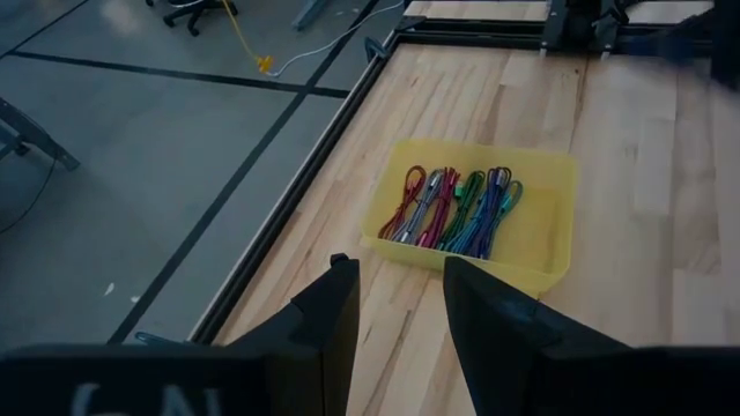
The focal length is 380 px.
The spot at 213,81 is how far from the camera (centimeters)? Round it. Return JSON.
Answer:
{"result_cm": 274}
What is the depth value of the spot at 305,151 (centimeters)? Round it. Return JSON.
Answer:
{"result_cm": 209}
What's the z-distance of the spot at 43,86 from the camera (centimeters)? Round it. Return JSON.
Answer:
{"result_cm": 324}
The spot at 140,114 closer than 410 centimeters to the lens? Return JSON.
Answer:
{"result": true}
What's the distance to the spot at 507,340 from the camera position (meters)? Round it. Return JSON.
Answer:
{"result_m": 0.07}
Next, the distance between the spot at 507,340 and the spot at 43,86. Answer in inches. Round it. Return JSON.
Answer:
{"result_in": 175}
